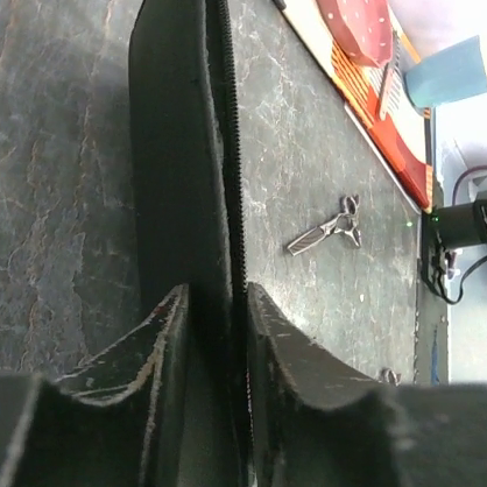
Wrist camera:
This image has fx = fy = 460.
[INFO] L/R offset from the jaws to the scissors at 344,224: 0.13 m to the right
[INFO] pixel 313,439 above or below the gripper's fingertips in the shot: below
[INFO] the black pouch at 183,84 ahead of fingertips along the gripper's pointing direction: 0.06 m
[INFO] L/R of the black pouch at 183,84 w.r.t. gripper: left
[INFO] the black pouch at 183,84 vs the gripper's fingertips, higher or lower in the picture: higher
